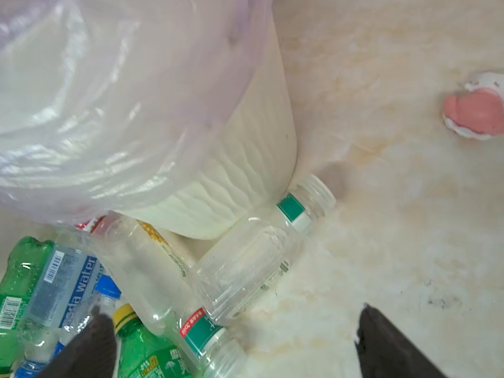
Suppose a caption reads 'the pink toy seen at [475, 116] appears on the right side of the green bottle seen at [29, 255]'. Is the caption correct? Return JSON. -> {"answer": "yes"}
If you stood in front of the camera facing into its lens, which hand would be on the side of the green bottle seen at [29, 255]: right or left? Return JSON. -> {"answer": "right"}
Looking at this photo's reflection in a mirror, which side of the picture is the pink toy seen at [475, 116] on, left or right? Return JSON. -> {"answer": "left"}
